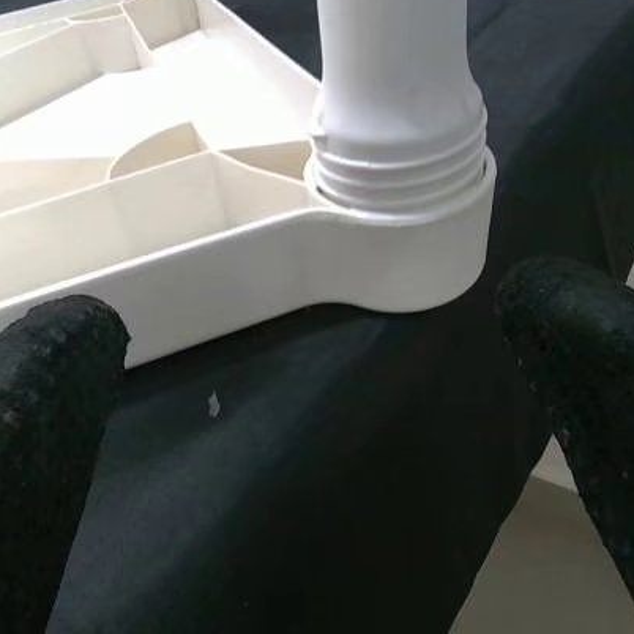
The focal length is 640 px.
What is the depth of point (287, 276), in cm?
20.9
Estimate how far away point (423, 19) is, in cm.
18.0
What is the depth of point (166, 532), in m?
0.16
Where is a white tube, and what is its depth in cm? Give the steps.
Location: (398, 133)
Edges: (323, 49), (465, 48)
Span in pixels = sqrt((465 - 323)**2 + (49 - 48)**2) = 142 px
True span ~ 4.2 cm
Distance = focal length * true span / span in pixels = 640 * 4.2 / 142 = 18.9 cm
